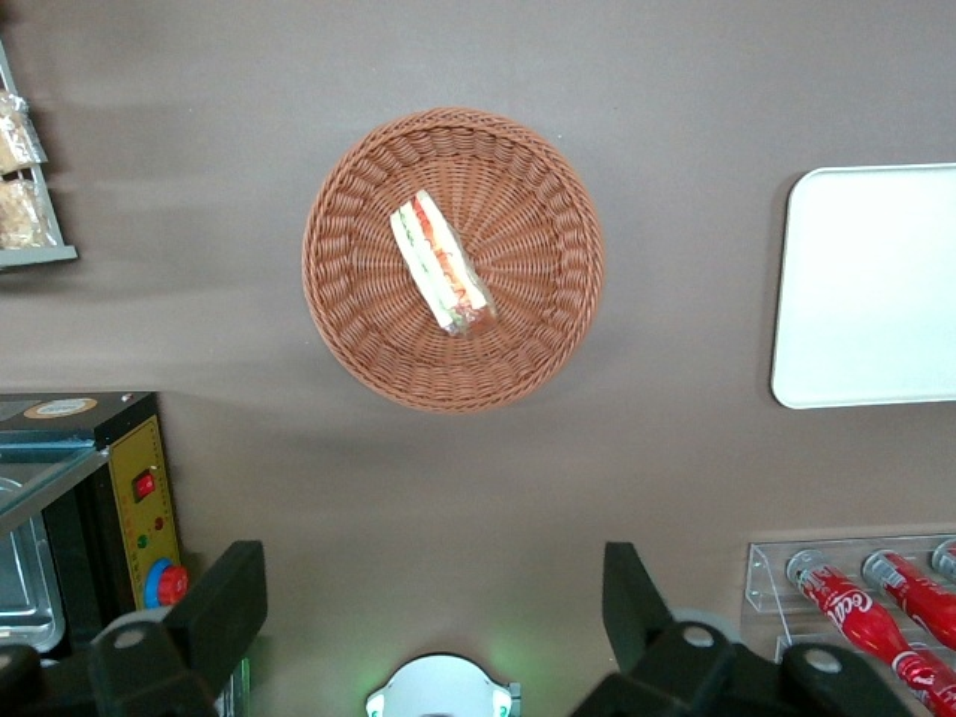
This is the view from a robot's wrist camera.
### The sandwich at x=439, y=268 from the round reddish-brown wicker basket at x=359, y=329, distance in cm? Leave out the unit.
13.5

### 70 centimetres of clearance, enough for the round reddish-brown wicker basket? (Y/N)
Y.

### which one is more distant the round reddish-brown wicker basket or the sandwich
round reddish-brown wicker basket

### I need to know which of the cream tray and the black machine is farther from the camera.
cream tray

